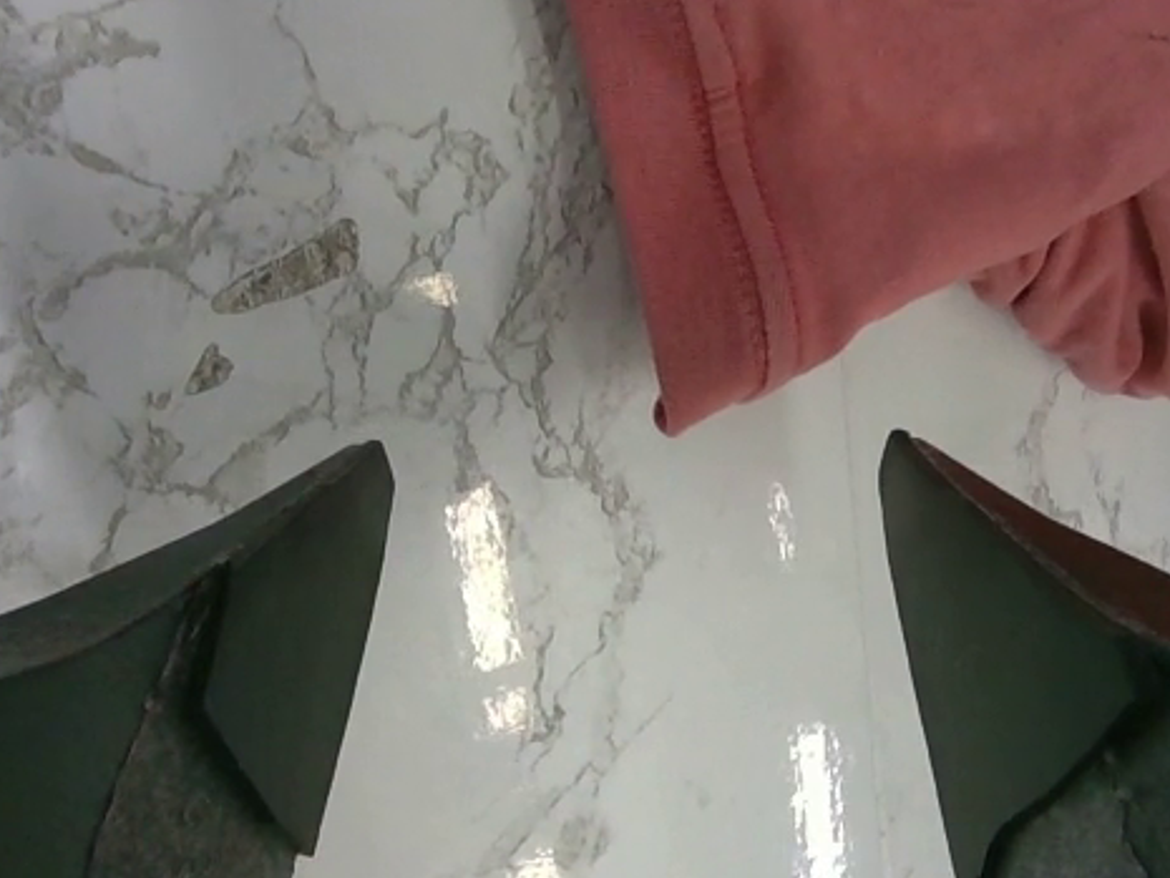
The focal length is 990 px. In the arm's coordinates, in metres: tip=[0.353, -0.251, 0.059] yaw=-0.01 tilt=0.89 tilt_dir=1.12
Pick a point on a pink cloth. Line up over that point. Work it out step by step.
Pink cloth: at (1010, 13)
Spot straight below the gripper: (522, 421)
Error right in the image ≈ 0.073 m
Error up in the image ≈ 0.073 m
Image right, in the arm's axes = (cos(yaw), sin(yaw)) = (cos(-0.01), sin(-0.01)) = (1.000, -0.010)
Image up, in the arm's axes = (-sin(yaw), cos(yaw)) = (0.010, 1.000)
Move = error right × image right + error up × image up = 0.073 × (1.000, -0.010) + 0.073 × (0.010, 1.000) = (0.074, 0.072) m
Goal = tip + move = (0.353, -0.251) + (0.074, 0.072) = (0.427, -0.179) m
Length of the move = √(0.074² + 0.072²) = 0.103 m
Lined up before the move (within 0.02 m)? 0.103 ≥ 0.02, so no
